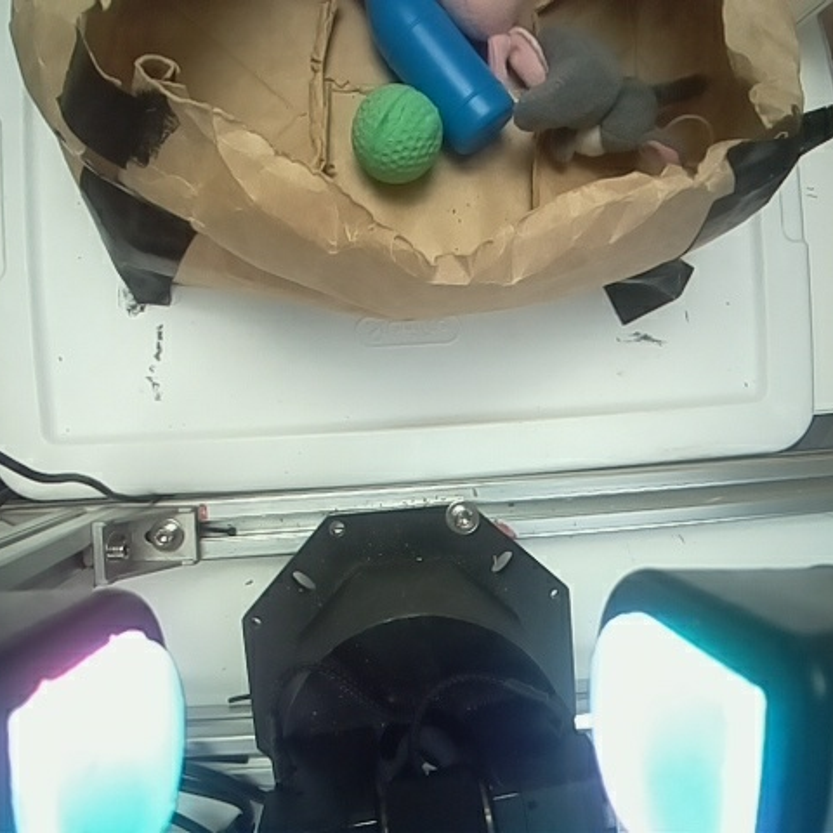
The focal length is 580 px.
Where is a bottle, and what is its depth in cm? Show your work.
Pixel: (419, 42)
Edge pixels: (411, 84), (468, 41)
Span in pixels = √((468 - 411)² + (84 - 41)²) = 71 px
Real span ≈ 3.1 cm
Depth = focal length · real span / span in pixels = 580 · 3.1 / 71 = 25.3 cm
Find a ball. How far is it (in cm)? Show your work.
Pixel: (396, 129)
Edge pixels: (397, 84), (397, 183)
Span in pixels = 183 - 84 = 99 px
Real span ≈ 4.1 cm
Depth = focal length · real span / span in pixels = 580 · 4.1 / 99 = 24.0 cm
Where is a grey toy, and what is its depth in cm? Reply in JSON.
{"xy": [592, 111], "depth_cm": 23.7}
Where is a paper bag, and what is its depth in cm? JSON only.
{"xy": [210, 87], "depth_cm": 26.8}
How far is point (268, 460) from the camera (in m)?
0.261
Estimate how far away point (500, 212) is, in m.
0.276
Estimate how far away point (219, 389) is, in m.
0.262
